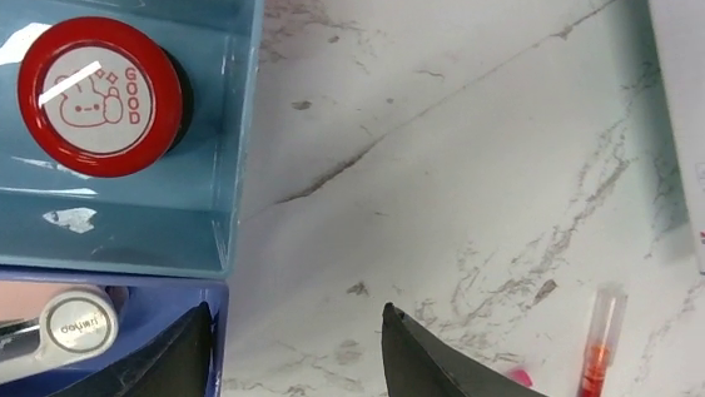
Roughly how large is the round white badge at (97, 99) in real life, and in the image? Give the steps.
True span ≈ 2.8 cm
Edge pixels: (67, 139), (128, 59)
Span in pixels = √((128 − 67)² + (139 − 59)²) = 101 px
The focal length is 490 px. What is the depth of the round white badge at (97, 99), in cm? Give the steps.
Distance = focal length × true span ÷ span in pixels = 490 × 2.8 ÷ 101 = 13.6 cm
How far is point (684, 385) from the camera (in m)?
0.289
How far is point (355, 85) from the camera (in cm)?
19.7
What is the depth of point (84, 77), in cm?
13.4
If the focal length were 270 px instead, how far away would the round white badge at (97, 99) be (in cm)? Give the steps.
Distance = focal length × true span ÷ span in pixels = 270 × 2.8 ÷ 101 = 7.5 cm
